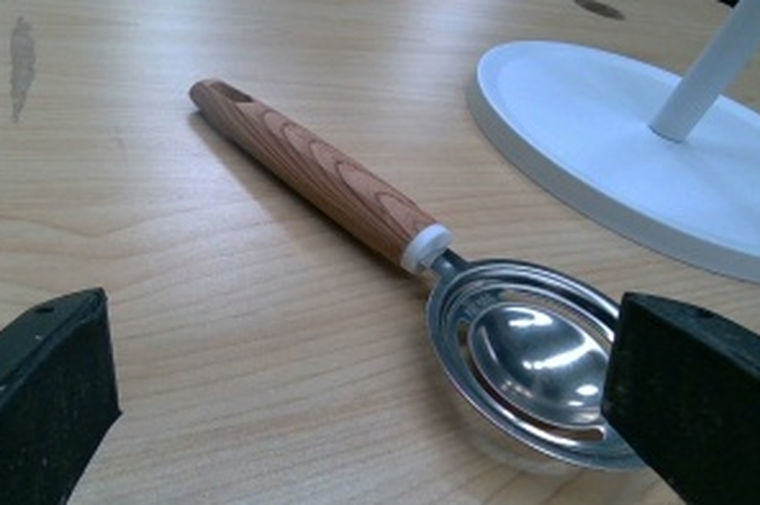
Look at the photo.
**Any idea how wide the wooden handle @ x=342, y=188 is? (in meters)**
Probably around 0.019 meters.

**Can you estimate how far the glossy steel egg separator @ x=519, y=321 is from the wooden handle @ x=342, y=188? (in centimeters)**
roughly 6.9 centimeters

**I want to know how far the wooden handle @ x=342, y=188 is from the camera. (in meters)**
Approximately 0.183 meters.

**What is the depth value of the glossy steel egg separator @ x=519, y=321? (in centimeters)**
Maybe 15.9 centimeters.

